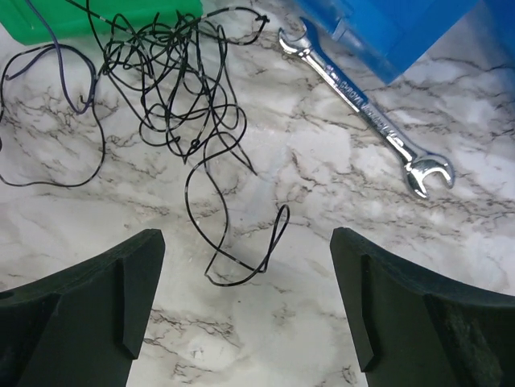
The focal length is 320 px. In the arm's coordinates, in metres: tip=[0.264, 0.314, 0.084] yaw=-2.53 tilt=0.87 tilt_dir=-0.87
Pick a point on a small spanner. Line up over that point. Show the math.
Small spanner: pixel (421, 161)
Going straight down, the gripper lands at: (261, 223)
Offset right in the image ≈ 0.104 m
Offset up in the image ≈ 0.039 m
Image right, in the arm's axes = (cos(yaw), sin(yaw)) = (cos(-2.53), sin(-2.53)) = (-0.819, -0.574)
Image up, in the arm's axes = (-sin(yaw), cos(yaw)) = (0.574, -0.819)
Move = offset right × image right + offset up × image up = 0.104 × (-0.819, -0.574) + 0.039 × (0.574, -0.819) = (-0.063, -0.092) m
Goal = tip + move = (0.264, 0.314) + (-0.063, -0.092) = (0.201, 0.222) m
Length of the move = √((-0.063)² + (-0.092)²) = 0.112 m
Lined up before the move (within 0.02 m)? 0.112 ≥ 0.02, so no
